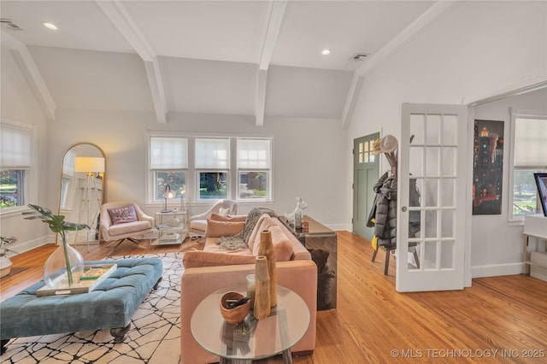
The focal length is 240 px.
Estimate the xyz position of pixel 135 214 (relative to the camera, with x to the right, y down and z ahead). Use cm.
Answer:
(-257, 60, 439)

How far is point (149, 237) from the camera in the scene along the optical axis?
179 inches

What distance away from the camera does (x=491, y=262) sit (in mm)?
2908

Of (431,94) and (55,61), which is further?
(55,61)

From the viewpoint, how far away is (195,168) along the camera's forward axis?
4.95m

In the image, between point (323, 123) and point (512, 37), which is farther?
point (323, 123)

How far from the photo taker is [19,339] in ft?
6.09

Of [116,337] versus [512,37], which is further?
[512,37]

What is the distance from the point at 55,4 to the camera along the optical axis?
2.65 meters

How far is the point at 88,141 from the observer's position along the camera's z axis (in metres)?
4.52

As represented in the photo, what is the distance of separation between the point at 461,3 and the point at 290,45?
78.8 inches

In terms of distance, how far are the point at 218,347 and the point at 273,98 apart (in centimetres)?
444

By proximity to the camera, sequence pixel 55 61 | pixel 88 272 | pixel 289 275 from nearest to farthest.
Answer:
pixel 289 275 → pixel 88 272 → pixel 55 61

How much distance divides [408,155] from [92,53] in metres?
4.89

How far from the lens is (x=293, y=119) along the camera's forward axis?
5191 millimetres

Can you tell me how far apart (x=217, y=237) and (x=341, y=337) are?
6.57 ft

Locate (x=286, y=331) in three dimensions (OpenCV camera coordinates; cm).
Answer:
(6, 71, 112)

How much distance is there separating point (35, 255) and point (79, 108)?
2665 mm

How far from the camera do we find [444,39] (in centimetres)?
274

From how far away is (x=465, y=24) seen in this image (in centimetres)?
251

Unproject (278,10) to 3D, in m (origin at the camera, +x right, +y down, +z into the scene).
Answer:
(0.05, -1.86, 2.56)

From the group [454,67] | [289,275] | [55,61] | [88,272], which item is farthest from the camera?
[55,61]

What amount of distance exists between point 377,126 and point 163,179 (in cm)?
425
